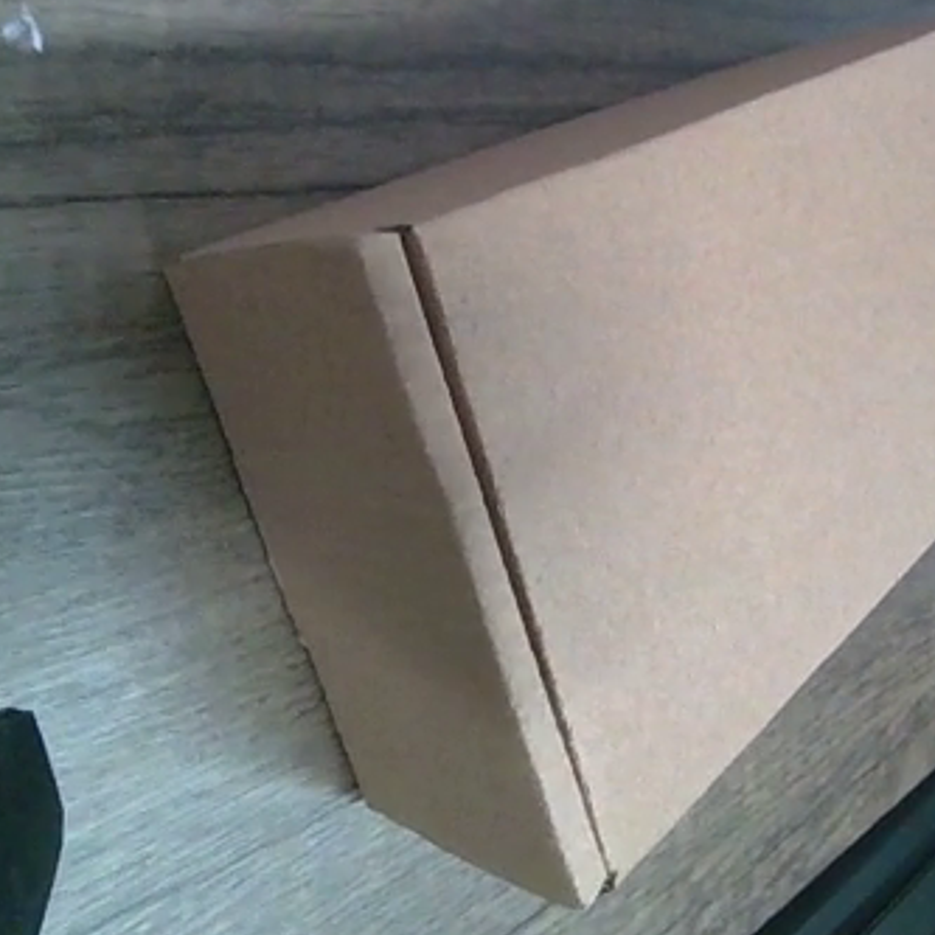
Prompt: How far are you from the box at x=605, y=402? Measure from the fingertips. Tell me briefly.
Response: Close to 5.6 cm.

